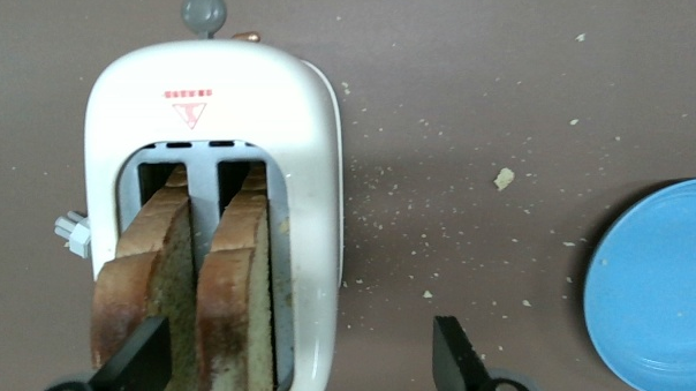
Prompt: Between saying the bread slice near 146,282 is on the photo's right and saying it is on the photo's left, which is accurate, the first or the second? Return JSON.
Response: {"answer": "the second"}

Prompt: Which way must the camera pan, right or left, for the blue plate near 641,282 to leave the frame without ever passing the middle? Return JSON.
Response: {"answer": "left"}

Prompt: To keep a napkin apart from the blue plate near 641,282, which side of the photo, right or left, should it be placed on? Return JSON.
Response: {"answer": "left"}

